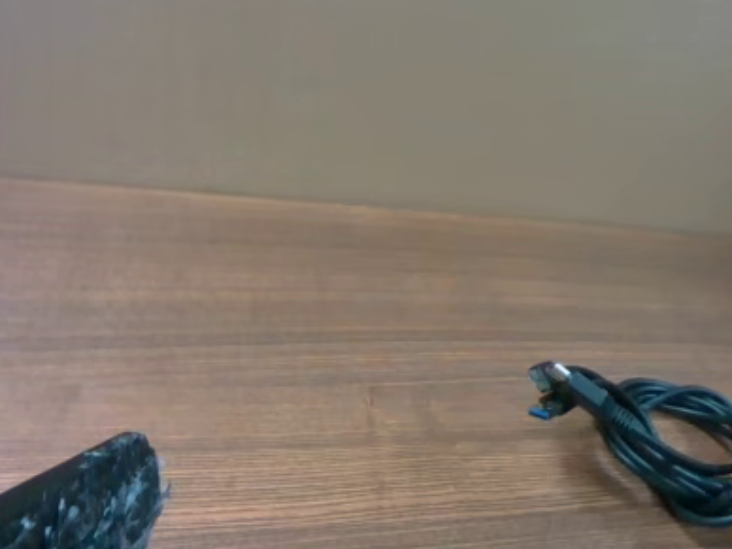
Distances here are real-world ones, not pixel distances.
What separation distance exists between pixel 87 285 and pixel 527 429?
12.45 inches

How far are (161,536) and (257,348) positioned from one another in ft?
0.47

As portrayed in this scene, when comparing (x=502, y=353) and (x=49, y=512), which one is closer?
(x=49, y=512)

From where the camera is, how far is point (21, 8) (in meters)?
0.53

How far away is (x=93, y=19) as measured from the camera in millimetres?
535

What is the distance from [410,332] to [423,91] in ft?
0.85

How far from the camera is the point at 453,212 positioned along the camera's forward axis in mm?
655

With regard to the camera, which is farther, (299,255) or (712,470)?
(299,255)

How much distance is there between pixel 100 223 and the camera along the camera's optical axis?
1.765 feet

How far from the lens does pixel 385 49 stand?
0.56 metres

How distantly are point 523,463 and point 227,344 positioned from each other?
203 millimetres

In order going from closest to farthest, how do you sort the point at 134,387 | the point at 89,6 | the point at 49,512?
the point at 49,512 < the point at 134,387 < the point at 89,6

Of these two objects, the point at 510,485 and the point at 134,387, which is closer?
the point at 510,485

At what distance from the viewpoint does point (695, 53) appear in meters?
0.59

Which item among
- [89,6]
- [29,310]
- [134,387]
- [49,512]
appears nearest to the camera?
[49,512]

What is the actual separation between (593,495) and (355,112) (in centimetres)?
40.7

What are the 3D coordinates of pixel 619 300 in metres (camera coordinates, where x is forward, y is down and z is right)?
(0.529, 0.024, 0.230)

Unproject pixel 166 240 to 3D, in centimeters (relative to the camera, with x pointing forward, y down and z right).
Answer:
(52.6, -2.8, -15.9)

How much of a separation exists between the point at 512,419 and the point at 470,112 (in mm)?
338

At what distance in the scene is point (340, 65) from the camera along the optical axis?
0.57m

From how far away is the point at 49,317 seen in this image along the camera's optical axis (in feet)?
1.38

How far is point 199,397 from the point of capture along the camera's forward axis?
1.222ft

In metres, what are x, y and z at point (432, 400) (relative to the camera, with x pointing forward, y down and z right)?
(0.390, 0.080, 0.044)
